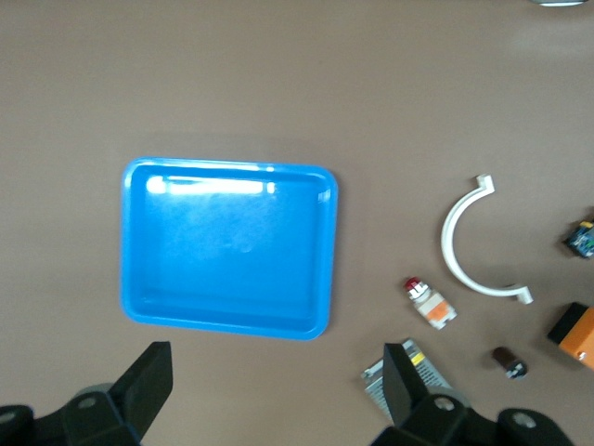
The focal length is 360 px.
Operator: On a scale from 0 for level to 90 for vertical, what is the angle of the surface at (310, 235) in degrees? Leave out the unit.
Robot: 1
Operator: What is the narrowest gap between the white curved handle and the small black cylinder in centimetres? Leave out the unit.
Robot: 8
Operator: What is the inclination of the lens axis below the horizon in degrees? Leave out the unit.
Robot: 83
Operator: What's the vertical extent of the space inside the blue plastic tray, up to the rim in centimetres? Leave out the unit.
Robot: 3
